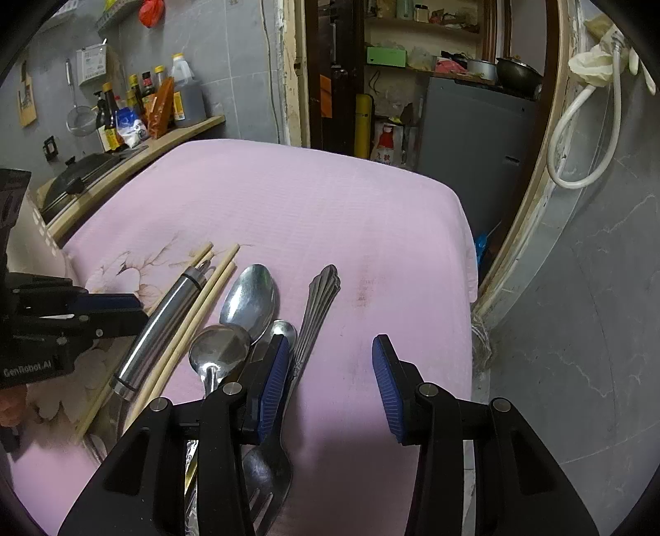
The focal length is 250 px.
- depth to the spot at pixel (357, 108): 1291 mm
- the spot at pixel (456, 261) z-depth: 180 mm
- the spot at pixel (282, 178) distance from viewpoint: 260 mm
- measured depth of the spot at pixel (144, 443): 48 mm
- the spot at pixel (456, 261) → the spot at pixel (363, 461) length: 154 mm
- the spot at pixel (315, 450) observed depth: 95 mm
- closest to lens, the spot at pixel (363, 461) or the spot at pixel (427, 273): the spot at pixel (363, 461)
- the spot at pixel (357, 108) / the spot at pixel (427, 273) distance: 1512 mm
